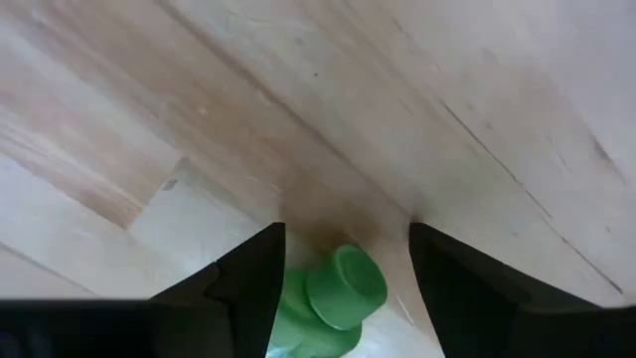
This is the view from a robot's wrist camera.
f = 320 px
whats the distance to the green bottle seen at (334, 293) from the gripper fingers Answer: 2.0 centimetres
